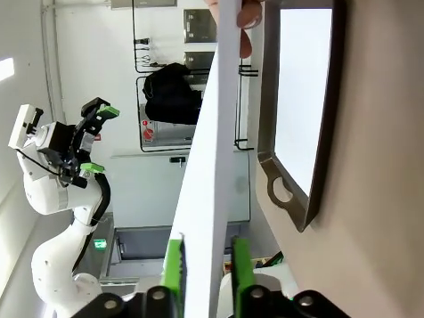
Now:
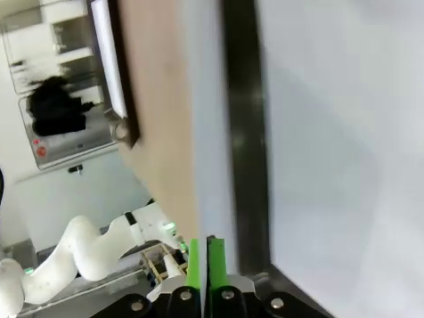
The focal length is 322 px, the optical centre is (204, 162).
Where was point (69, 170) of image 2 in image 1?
[170, 159]
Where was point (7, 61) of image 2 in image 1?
[132, 36]
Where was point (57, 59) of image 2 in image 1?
[183, 46]
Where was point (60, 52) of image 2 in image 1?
[187, 40]
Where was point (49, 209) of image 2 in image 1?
[140, 192]
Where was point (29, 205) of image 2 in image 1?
[121, 183]
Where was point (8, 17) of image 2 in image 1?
out of view
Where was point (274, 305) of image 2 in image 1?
on the gripper
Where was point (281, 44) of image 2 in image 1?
out of view
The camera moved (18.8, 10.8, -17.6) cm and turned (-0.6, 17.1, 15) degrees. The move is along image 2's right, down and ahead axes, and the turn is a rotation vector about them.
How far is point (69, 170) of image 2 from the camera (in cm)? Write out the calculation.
In image 1: (170, 159)
Lens distortion: too large to triangulate
Depth ≈ 449.6 cm
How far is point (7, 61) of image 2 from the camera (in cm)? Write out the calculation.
In image 1: (132, 36)
Lens distortion: too large to triangulate
Depth ≈ 356.0 cm
